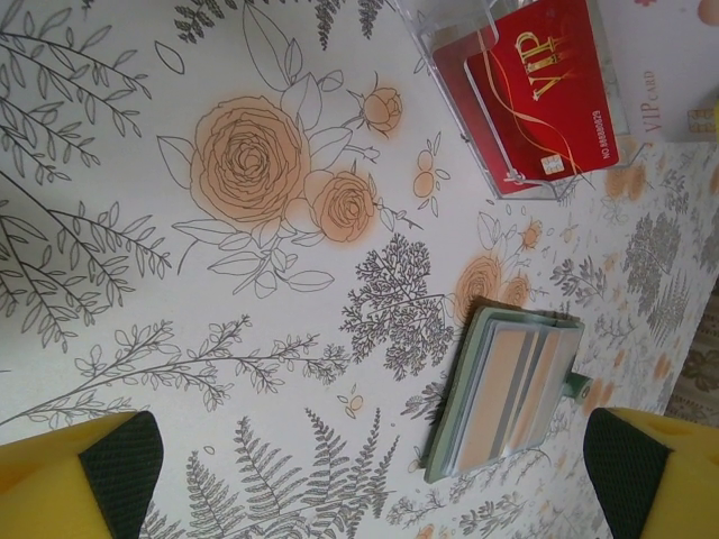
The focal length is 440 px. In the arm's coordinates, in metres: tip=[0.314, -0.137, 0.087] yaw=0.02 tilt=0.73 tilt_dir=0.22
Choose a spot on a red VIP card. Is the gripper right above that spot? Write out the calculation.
Red VIP card: pixel (537, 83)
Where the gripper would land: (225, 324)
Gap right in the image ≈ 0.123 m
Gap up in the image ≈ 0.078 m
Image right, in the arm's axes = (cos(yaw), sin(yaw)) = (cos(0.02), sin(0.02)) = (1.000, 0.020)
Image up, in the arm's axes = (-sin(yaw), cos(yaw)) = (-0.020, 1.000)
Move = gap right × image right + gap up × image up = 0.123 × (1.000, 0.020) + 0.078 × (-0.020, 1.000) = (0.121, 0.080) m
Target = tip + move = (0.314, -0.137) + (0.121, 0.080) = (0.435, -0.057) m
Length of the move = √(0.121² + 0.080²) = 0.145 m
Lined up (within 0.02 m)? 0.145 ≥ 0.02, so no
